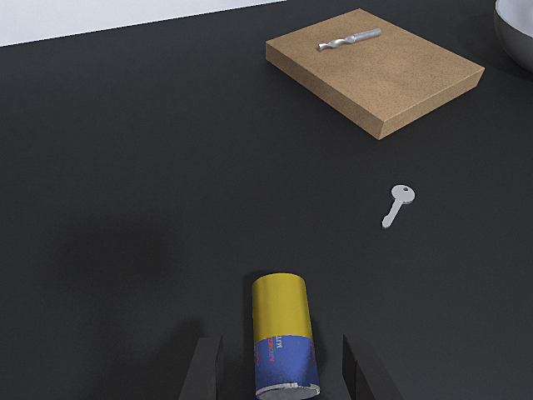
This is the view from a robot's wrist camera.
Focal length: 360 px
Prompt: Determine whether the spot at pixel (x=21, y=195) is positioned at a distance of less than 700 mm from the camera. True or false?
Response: True

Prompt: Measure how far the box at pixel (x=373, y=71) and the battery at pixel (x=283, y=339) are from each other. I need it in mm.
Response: 292 mm

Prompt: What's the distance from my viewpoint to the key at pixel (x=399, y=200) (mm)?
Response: 281 mm

